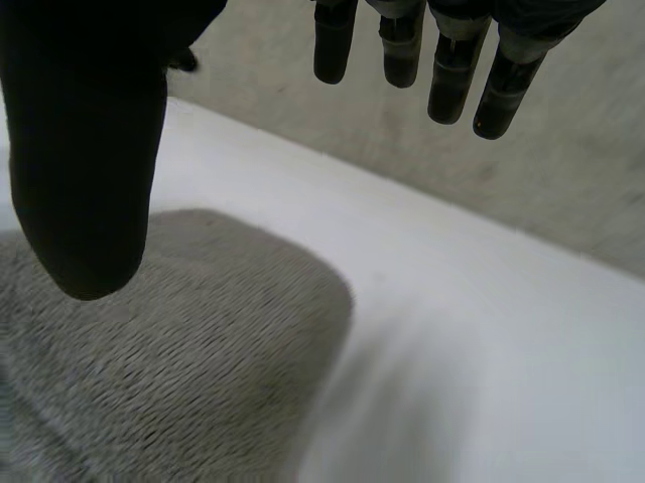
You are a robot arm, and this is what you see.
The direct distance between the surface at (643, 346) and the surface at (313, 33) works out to 68.2 cm.
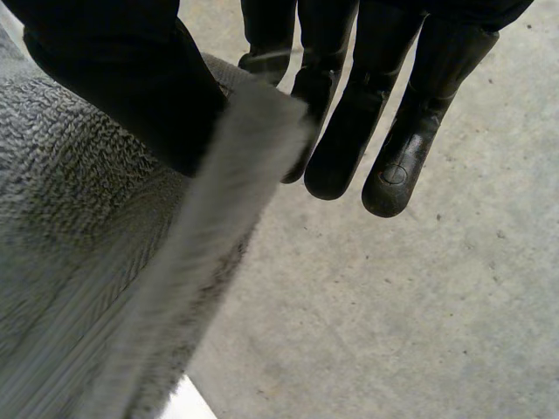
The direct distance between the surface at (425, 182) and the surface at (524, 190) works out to 17.2 cm.
